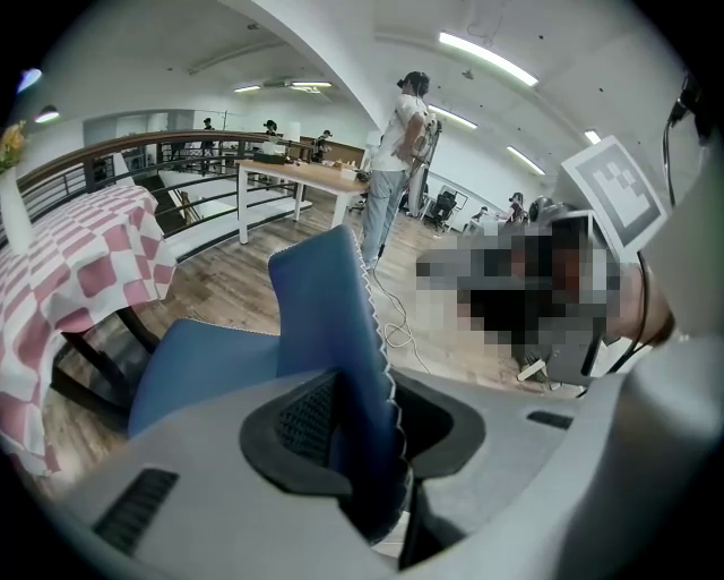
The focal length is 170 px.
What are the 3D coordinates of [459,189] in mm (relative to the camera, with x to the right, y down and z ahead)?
(3096, -3029, 4457)

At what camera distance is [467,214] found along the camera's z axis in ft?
15.662

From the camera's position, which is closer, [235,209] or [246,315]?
[246,315]

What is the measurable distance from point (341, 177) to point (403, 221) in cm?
299.0

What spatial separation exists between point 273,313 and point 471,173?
20.180 feet

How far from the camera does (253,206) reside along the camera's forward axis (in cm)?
189.8

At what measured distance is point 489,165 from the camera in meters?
3.773

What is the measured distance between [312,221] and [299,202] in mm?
341

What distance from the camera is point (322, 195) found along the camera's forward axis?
11.937 feet

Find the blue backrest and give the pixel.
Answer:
(327,306)

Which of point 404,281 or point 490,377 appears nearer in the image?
point 490,377

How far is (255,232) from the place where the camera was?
1630 mm

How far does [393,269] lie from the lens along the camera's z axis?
1922 millimetres

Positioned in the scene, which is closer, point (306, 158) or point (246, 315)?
point (246, 315)

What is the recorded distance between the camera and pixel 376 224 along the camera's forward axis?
1.434 metres

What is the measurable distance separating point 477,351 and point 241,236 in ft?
7.951

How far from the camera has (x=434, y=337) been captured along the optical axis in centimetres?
129.2

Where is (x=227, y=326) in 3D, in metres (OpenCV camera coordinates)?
(-0.756, 0.228, 0.820)
